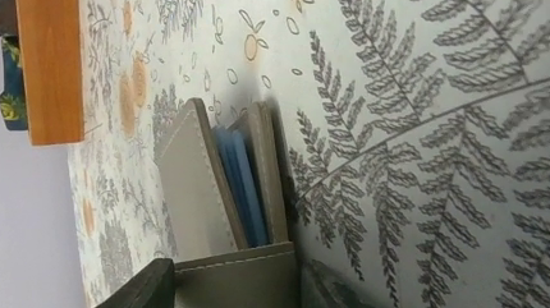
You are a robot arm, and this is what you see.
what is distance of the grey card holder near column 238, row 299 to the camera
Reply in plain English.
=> 0.148 m, roughly.
